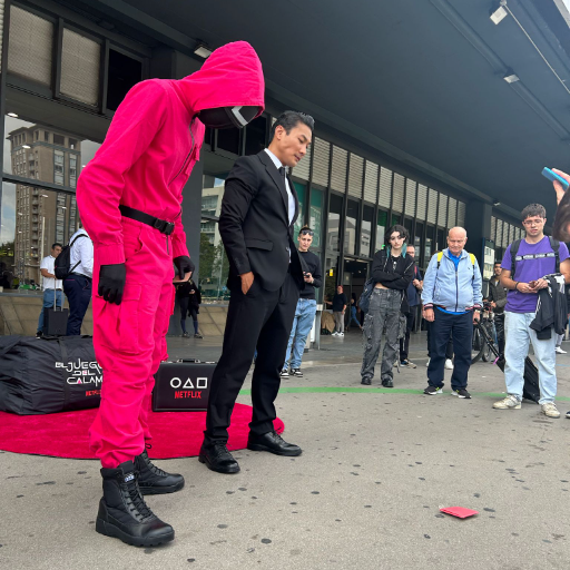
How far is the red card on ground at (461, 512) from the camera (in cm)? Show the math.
Opposite edges: (440, 508), (475, 515)
Physical size ≈ 16.5 cm
Apparent size = √((475 − 440)² + (515 − 508)²) = 36 px
Focal length ≈ 550 px
Depth = focal length × physical size ÷ apparent size = 550 × 16.5 ÷ 36 = 252.1 cm
